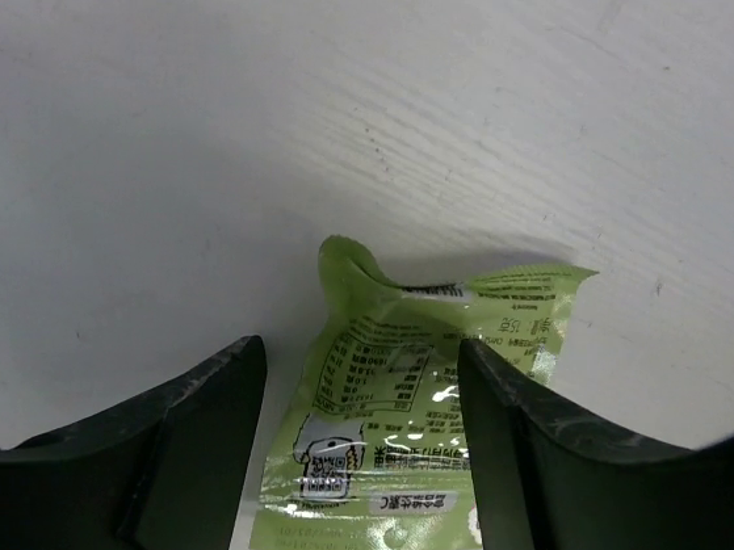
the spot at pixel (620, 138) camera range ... 6.2 inches
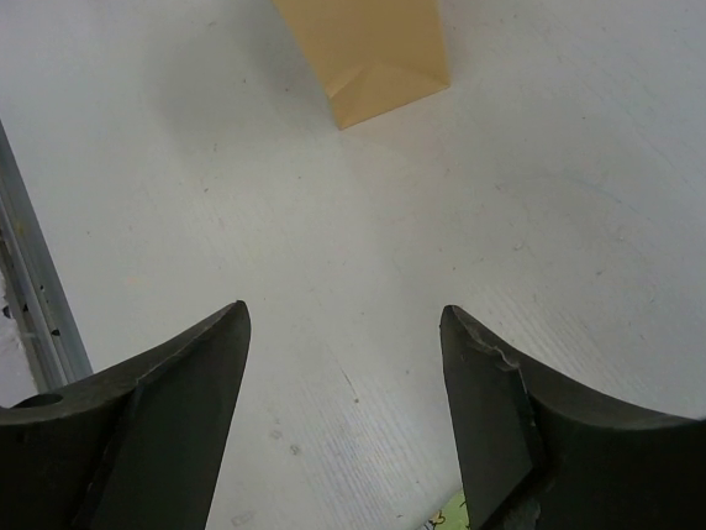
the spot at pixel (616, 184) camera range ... 11.0 inches
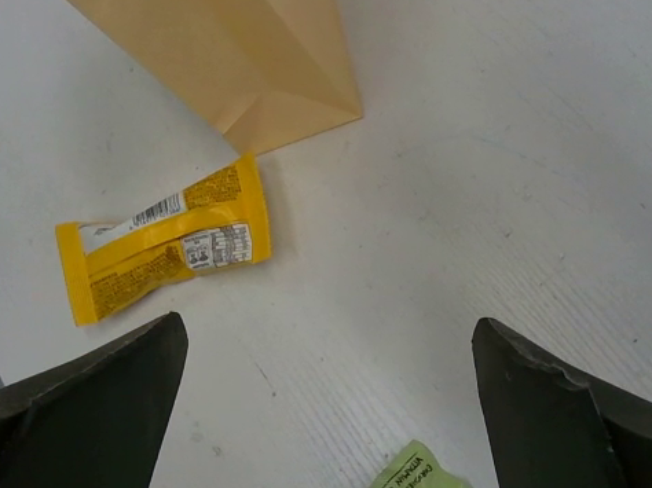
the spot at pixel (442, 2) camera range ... 12.9 inches
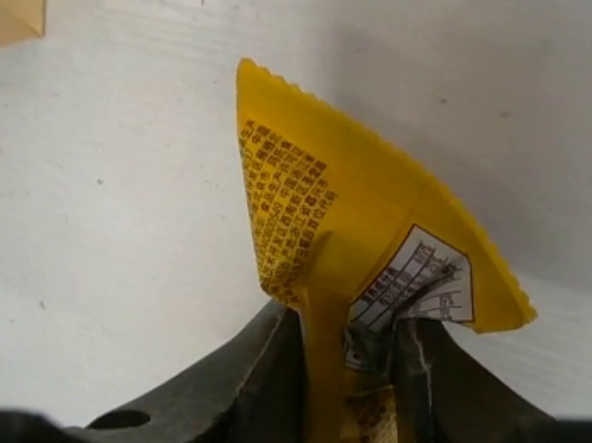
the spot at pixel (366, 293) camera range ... 5.0 inches
